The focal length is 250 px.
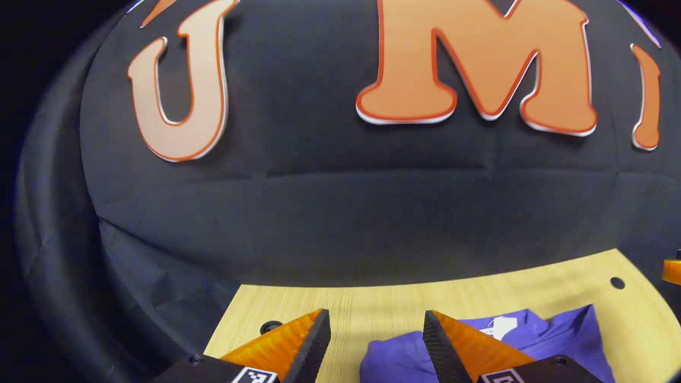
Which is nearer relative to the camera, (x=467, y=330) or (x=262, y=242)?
(x=467, y=330)

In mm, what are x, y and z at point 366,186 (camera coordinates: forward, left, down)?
(361, -38, -8)

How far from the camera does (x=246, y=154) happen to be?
1.186 feet

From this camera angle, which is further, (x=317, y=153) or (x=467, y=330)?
(x=317, y=153)

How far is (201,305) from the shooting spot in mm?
619

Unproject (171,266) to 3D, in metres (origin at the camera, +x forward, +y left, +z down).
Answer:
(0.564, 0.513, 0.224)

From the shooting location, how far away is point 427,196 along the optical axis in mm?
355

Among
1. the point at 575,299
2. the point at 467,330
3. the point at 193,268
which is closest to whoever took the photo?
the point at 467,330

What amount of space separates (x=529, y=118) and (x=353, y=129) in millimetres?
246

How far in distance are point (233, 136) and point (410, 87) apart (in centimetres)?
26.5

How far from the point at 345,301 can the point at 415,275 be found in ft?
0.565

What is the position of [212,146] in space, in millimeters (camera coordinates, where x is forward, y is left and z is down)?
(358, 212, -88)

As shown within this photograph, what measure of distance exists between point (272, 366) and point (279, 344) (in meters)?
0.022

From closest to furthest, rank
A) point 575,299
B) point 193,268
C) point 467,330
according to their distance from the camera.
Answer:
point 467,330
point 575,299
point 193,268

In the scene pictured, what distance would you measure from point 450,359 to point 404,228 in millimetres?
332

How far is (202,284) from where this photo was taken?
1.933ft

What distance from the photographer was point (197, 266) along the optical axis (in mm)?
548

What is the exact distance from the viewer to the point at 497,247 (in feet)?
1.318

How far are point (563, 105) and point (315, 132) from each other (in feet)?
1.210

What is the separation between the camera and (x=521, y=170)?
30.5cm

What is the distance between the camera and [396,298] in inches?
18.62

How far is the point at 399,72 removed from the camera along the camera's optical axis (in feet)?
0.846
